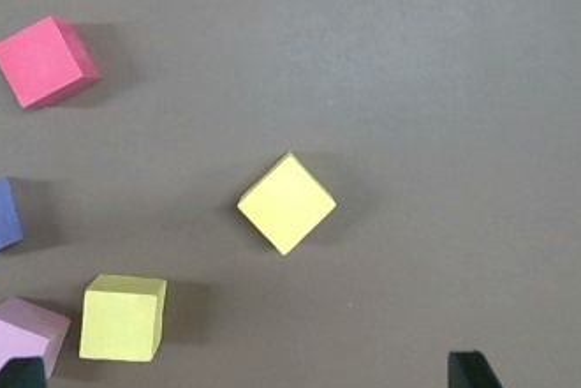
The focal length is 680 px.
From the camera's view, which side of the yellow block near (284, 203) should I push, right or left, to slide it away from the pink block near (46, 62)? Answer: left
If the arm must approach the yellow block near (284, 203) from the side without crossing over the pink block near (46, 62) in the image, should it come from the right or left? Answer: right
